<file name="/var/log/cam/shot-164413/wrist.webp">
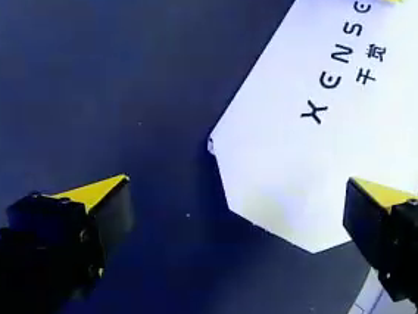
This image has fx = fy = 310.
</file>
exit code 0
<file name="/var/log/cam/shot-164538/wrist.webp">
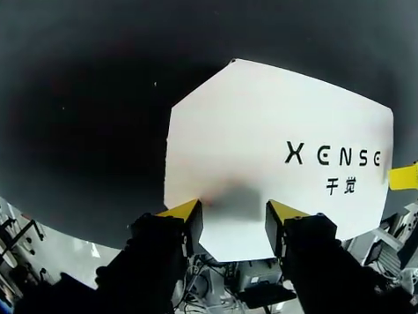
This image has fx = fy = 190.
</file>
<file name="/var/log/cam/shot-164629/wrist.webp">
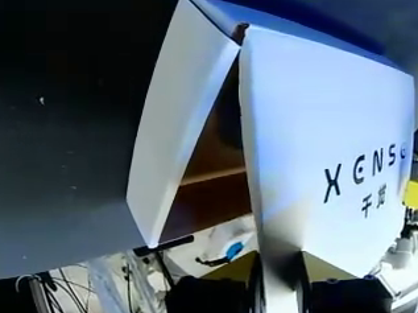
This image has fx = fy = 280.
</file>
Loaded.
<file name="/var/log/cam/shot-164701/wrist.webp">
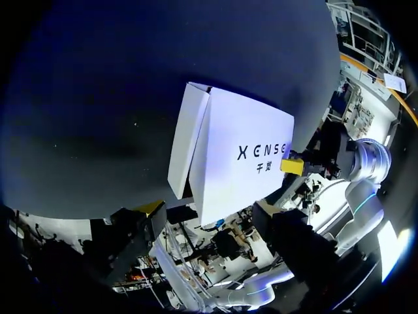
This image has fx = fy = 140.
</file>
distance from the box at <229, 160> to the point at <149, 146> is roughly 93 mm
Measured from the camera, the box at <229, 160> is 133 mm away.
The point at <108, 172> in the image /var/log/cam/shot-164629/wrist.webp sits 165 mm from the camera.
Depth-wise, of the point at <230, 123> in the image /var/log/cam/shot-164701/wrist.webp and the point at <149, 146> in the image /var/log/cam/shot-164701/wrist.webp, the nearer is the point at <230, 123> in the image /var/log/cam/shot-164701/wrist.webp.
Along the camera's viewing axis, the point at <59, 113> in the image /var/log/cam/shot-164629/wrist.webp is 118 mm out.
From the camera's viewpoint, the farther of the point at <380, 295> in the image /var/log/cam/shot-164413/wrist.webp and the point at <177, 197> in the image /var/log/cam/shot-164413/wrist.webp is the point at <380, 295> in the image /var/log/cam/shot-164413/wrist.webp.
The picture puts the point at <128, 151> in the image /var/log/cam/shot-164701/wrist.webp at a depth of 140 mm.
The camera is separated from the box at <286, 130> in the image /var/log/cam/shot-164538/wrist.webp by 121 mm.
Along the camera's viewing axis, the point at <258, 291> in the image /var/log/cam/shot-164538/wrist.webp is 829 mm out.
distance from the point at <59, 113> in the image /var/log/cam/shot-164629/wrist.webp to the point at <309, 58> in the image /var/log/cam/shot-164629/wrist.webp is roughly 111 mm
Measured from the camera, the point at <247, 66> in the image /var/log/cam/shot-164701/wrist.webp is 150 mm away.
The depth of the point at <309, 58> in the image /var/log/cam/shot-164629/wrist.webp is 90 mm.
